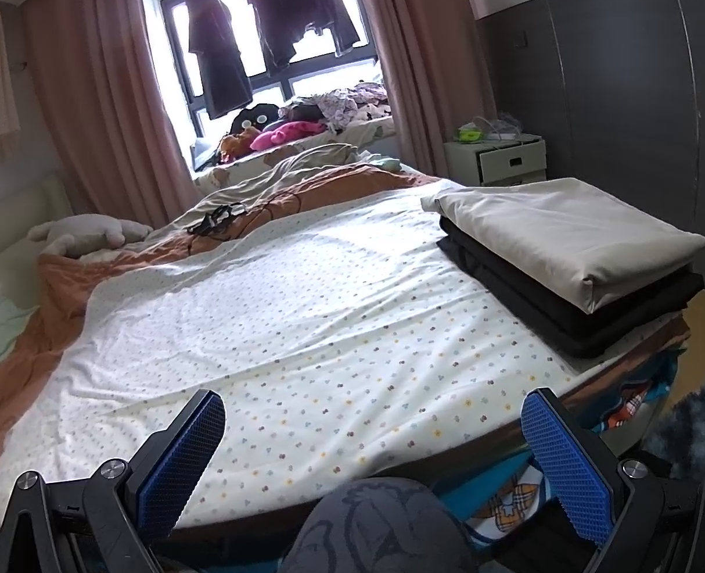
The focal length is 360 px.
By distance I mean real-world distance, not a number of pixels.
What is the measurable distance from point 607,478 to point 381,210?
3.152 ft

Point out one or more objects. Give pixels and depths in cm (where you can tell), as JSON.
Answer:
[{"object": "knee", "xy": [367, 547]}, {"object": "small white cabinet", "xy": [500, 160], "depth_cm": 154.6}]

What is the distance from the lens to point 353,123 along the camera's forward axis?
188.4cm

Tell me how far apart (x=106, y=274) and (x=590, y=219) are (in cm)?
141.0

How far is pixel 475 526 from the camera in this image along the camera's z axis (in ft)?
1.429

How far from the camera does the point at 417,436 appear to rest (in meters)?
0.353

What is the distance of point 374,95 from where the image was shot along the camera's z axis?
198.3 centimetres

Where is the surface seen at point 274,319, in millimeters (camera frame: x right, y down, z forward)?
(-142, 60, 642)

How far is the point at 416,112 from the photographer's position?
174.6 centimetres

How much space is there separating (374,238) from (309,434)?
55.2 centimetres

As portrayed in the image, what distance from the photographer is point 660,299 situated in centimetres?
33.2

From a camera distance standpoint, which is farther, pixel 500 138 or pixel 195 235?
pixel 500 138

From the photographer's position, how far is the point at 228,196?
60.17 inches

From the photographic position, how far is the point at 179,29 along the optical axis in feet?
6.808

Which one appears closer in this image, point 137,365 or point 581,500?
point 581,500

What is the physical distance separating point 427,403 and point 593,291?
0.220m

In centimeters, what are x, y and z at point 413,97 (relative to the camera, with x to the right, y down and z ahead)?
(31.4, -101.2, 170.7)

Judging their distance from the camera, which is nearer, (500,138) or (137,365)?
(137,365)
